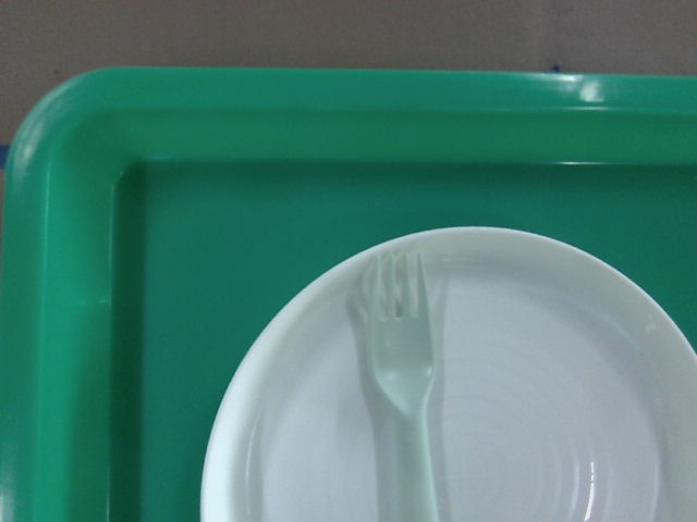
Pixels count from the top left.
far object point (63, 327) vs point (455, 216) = Point (455, 216)
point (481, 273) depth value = 19 cm
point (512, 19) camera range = 21 cm
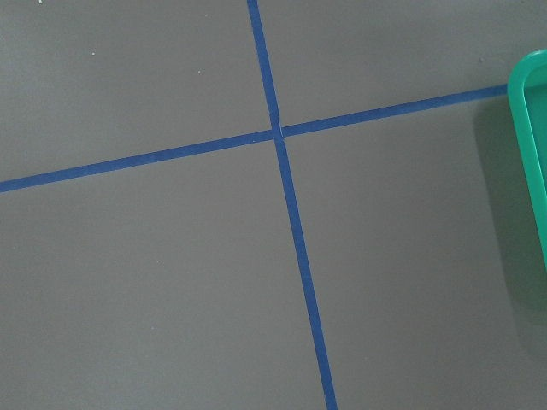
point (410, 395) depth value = 38 cm
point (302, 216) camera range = 39 cm
